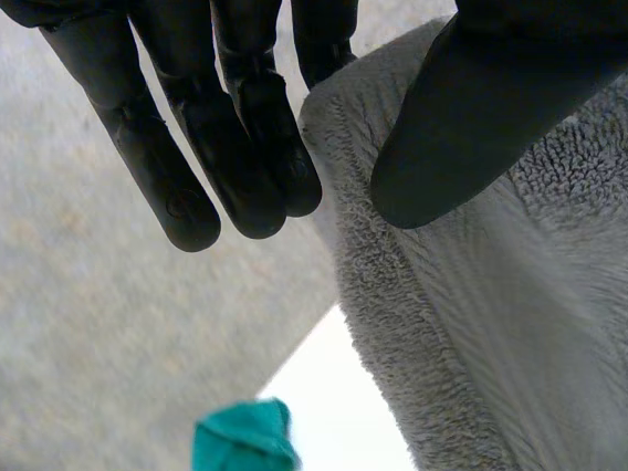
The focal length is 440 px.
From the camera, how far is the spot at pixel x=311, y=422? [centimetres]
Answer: About 55.8cm.
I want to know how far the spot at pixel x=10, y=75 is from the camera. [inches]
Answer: About 23.4in.
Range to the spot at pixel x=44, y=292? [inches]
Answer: About 24.1in.
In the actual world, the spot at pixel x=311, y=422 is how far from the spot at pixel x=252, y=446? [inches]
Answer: About 3.3in.
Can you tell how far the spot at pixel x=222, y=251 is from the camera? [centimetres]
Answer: About 71.0cm.
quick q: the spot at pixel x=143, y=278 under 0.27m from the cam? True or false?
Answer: False.
